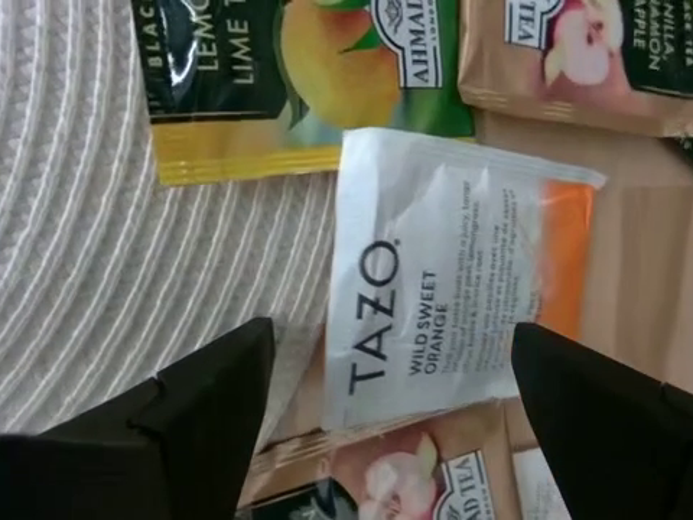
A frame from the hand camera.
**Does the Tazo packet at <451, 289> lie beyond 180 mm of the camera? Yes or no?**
No

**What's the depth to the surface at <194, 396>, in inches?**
2.7 in

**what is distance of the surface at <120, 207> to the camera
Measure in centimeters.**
9.6 cm

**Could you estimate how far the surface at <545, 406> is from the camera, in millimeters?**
91 mm

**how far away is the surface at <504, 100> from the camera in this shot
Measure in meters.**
0.113 m

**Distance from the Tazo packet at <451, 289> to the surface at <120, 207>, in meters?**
0.074 m

